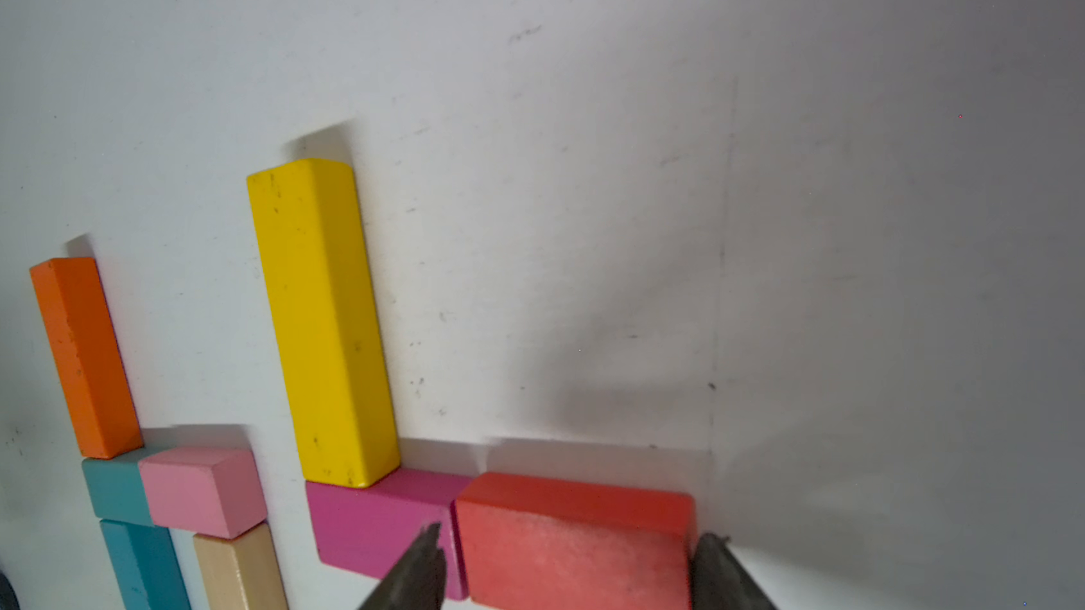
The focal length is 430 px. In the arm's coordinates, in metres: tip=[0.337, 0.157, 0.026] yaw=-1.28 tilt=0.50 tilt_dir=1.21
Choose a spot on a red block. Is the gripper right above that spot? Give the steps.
Red block: pixel (574, 549)
Going straight down, the gripper lands at: (585, 547)
Error right in the image ≈ -0.002 m
Error up in the image ≈ -0.001 m
Image right, in the arm's axes = (cos(yaw), sin(yaw)) = (cos(-1.28), sin(-1.28)) = (0.287, -0.958)
Image up, in the arm's axes = (-sin(yaw), cos(yaw)) = (0.958, 0.287)
Move = error right * image right + error up * image up = -0.002 * (0.287, -0.958) + (-0.001) * (0.958, 0.287) = (-0.002, 0.002) m
Target = tip + move = (0.337, 0.157) + (-0.002, 0.002) = (0.335, 0.159) m
Length of the move = sqrt((-0.002)^2 + 0.002^2) = 0.003 m
Lined up (within 0.02 m)? 0.003 < 0.02, so yes
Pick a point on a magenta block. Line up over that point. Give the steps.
Magenta block: pixel (368, 523)
Going straight down, the gripper lands at: (585, 547)
Error right in the image ≈ -0.070 m
Error up in the image ≈ -0.015 m (measured parallel to the ground, though from here the point appears above the landing spot)
Image right, in the arm's axes = (cos(yaw), sin(yaw)) = (cos(-1.28), sin(-1.28)) = (0.287, -0.958)
Image up, in the arm's axes = (-sin(yaw), cos(yaw)) = (0.958, 0.287)
Move = error right * image right + error up * image up = -0.070 * (0.287, -0.958) + (-0.015) * (0.958, 0.287) = (-0.034, 0.063) m
Target = tip + move = (0.337, 0.157) + (-0.034, 0.063) = (0.303, 0.220) m
Length of the move = sqrt((-0.034)^2 + 0.063^2) = 0.072 m
Already lined up (within 0.02 m)? 0.072 >= 0.02, so no
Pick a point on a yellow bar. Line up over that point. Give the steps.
Yellow bar: pixel (304, 196)
Going straight down, the gripper lands at: (585, 547)
Error right in the image ≈ -0.083 m
Error up in the image ≈ 0.075 m
Image right, in the arm's axes = (cos(yaw), sin(yaw)) = (cos(-1.28), sin(-1.28)) = (0.287, -0.958)
Image up, in the arm's axes = (-sin(yaw), cos(yaw)) = (0.958, 0.287)
Move = error right * image right + error up * image up = -0.083 * (0.287, -0.958) + 0.075 * (0.958, 0.287) = (0.048, 0.101) m
Target = tip + move = (0.337, 0.157) + (0.048, 0.101) = (0.385, 0.258) m
Length of the move = sqrt(0.048^2 + 0.101^2) = 0.112 m
Already lined up (within 0.02 m)? 0.112 >= 0.02, so no
